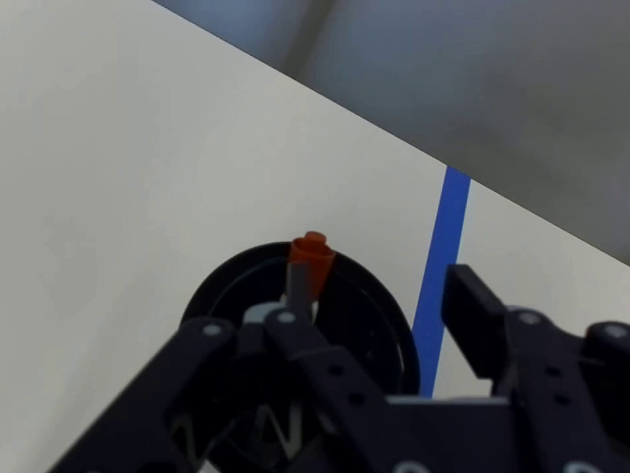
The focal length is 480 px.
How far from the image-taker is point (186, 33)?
0.352 meters

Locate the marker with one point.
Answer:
[318, 263]

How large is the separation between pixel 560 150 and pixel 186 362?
4.182 ft

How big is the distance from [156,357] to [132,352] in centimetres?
16.5

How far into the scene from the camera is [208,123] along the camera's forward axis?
0.329 meters

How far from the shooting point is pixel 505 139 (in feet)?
3.986

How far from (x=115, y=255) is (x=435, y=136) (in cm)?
111.9

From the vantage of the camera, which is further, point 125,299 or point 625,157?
point 625,157

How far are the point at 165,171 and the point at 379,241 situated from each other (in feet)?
0.510

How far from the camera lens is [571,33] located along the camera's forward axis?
3.144 feet

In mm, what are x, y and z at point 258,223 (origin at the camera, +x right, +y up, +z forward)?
(-37, 9, 315)

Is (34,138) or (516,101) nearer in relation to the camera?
(34,138)

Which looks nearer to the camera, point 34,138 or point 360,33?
point 34,138

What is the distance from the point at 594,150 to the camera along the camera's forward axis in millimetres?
1165

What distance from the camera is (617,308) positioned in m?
0.415

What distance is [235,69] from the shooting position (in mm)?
357

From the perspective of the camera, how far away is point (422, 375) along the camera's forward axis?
318mm

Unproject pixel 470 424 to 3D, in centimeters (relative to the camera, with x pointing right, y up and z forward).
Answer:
(2.9, -3.5, 9.2)
